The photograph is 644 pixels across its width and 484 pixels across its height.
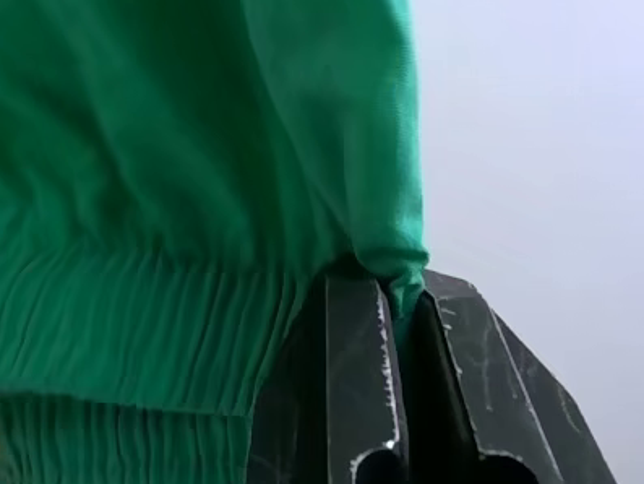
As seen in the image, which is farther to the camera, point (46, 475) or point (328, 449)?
point (46, 475)

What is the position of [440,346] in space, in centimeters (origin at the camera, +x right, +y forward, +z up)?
(1.3, 7.2, -1.2)

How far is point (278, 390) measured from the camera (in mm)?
67

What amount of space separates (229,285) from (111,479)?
4.3 cm

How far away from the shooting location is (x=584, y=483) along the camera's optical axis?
60 millimetres

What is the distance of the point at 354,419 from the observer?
62 mm

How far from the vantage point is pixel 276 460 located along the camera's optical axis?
0.202 feet

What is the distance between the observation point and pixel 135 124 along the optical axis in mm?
111

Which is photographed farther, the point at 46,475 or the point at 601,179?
the point at 601,179

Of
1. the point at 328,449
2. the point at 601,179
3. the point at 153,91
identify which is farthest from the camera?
the point at 601,179

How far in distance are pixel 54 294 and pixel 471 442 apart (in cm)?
8.5

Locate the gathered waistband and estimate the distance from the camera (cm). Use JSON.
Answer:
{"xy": [68, 330], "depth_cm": 11.5}

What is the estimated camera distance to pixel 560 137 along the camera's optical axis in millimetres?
445

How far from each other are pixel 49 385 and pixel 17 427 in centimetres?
1.5

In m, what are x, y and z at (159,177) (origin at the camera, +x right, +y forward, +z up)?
(-0.029, 0.114, 0.012)

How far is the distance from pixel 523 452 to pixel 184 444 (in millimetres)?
69

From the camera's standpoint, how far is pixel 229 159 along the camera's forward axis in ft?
0.357

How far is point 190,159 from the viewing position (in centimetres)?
11.2
